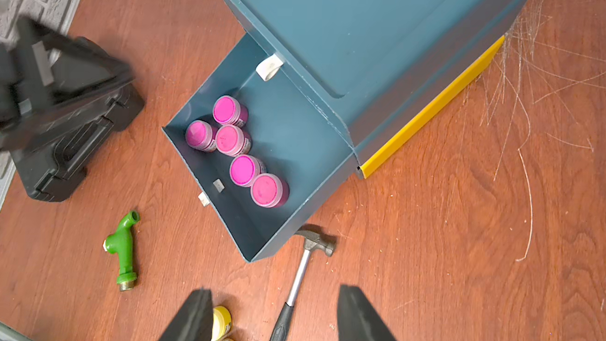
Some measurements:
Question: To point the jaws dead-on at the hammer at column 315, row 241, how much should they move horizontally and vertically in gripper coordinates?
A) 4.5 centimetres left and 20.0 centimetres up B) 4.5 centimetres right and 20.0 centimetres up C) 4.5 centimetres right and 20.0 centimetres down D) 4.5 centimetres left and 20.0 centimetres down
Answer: C

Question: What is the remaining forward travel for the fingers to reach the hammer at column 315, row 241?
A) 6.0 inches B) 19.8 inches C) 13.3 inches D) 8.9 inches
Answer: D

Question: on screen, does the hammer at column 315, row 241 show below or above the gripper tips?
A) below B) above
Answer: B

